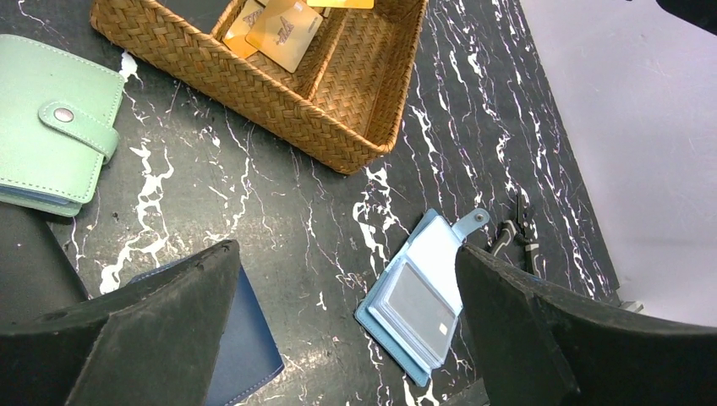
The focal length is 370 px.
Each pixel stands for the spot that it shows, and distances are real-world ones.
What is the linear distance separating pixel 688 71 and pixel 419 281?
0.574 metres

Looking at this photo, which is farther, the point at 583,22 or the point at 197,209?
the point at 583,22

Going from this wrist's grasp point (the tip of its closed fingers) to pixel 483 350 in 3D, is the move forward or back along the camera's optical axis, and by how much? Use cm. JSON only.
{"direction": "back", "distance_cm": 3.1}

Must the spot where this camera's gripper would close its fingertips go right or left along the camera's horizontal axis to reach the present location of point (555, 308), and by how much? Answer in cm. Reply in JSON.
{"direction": "right", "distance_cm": 4.7}

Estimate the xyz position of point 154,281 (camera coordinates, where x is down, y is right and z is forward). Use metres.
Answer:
(0.020, -0.054, 0.099)

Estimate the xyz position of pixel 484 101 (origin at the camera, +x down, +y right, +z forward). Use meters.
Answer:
(-0.162, 0.205, 0.560)

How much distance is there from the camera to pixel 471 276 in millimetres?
131

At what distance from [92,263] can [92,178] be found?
57 millimetres

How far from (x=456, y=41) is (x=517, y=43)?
198mm

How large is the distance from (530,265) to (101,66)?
52.2 centimetres

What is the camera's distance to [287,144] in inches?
13.55

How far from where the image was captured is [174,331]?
96mm

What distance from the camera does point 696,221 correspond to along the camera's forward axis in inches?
22.75

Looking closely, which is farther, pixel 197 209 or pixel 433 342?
pixel 433 342

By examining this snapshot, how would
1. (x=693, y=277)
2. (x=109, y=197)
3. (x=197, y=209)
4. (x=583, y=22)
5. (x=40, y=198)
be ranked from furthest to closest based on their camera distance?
(x=583, y=22) > (x=693, y=277) > (x=197, y=209) > (x=109, y=197) > (x=40, y=198)

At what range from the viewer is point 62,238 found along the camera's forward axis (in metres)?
0.232

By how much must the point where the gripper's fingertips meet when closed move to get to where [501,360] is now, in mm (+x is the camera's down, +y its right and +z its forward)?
(27, 46, -45)

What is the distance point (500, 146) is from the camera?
551 mm

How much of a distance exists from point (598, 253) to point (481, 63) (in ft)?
1.275

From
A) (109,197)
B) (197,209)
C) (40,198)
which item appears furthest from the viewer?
(197,209)

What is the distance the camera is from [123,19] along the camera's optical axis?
25.4 centimetres

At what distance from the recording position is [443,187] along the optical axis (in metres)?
0.452

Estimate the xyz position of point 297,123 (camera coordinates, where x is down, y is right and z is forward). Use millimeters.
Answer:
(-70, -46, 309)

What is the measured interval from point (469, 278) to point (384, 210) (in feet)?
0.845

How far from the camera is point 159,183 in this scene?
0.895ft

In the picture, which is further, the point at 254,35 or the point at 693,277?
the point at 693,277

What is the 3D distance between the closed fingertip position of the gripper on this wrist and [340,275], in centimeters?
19.5
